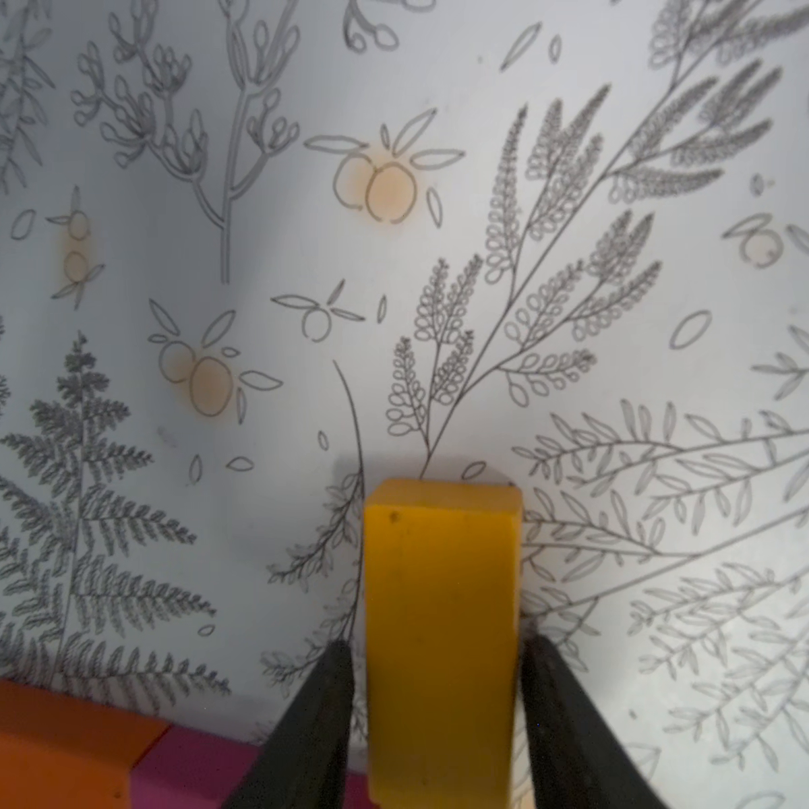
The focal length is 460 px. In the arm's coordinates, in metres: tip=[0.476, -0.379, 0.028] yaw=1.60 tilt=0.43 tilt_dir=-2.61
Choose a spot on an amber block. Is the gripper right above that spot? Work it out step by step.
Amber block: pixel (439, 630)
Going straight down, the gripper lands at: (433, 659)
Offset right in the picture ≈ 0.003 m
Offset up in the picture ≈ 0.011 m
Picture right, in the arm's axes = (cos(yaw), sin(yaw)) = (cos(1.60), sin(1.60)) = (-0.029, 1.000)
Picture up, in the arm's axes = (-sin(yaw), cos(yaw)) = (-1.000, -0.029)
Move = offset right × picture right + offset up × picture up = 0.003 × (-0.029, 1.000) + 0.011 × (-1.000, -0.029) = (-0.011, 0.003) m
Target = tip + move = (0.476, -0.379) + (-0.011, 0.003) = (0.465, -0.376) m
Length of the move = √((-0.011)² + 0.003²) = 0.011 m
Lined up (within 0.02 m)? 0.011 < 0.02, so yes
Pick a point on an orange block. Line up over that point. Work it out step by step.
Orange block: pixel (38, 742)
Going straight down, the gripper lands at: (433, 659)
Offset right in the picture ≈ -0.101 m
Offset up in the picture ≈ -0.030 m
Picture right, in the arm's axes = (cos(yaw), sin(yaw)) = (cos(1.60), sin(1.60)) = (-0.029, 1.000)
Picture up, in the arm's axes = (-sin(yaw), cos(yaw)) = (-1.000, -0.029)
Move = offset right × picture right + offset up × picture up = -0.101 × (-0.029, 1.000) + (-0.030) × (-1.000, -0.029) = (0.033, -0.100) m
Target = tip + move = (0.476, -0.379) + (0.033, -0.100) = (0.509, -0.479) m
Length of the move = √(0.033² + (-0.100)²) = 0.105 m
Already lined up (within 0.02 m)? 0.105 ≥ 0.02, so no
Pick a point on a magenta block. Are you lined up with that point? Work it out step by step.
Magenta block: pixel (191, 766)
Going straight down, the gripper lands at: (433, 659)
Offset right in the picture ≈ -0.061 m
Offset up in the picture ≈ -0.033 m
Picture right, in the arm's axes = (cos(yaw), sin(yaw)) = (cos(1.60), sin(1.60)) = (-0.029, 1.000)
Picture up, in the arm's axes = (-sin(yaw), cos(yaw)) = (-1.000, -0.029)
Move = offset right × picture right + offset up × picture up = -0.061 × (-0.029, 1.000) + (-0.033) × (-1.000, -0.029) = (0.035, -0.060) m
Target = tip + move = (0.476, -0.379) + (0.035, -0.060) = (0.511, -0.439) m
Length of the move = √(0.035² + (-0.060)²) = 0.069 m
Lined up (within 0.02 m)? 0.069 ≥ 0.02, so no
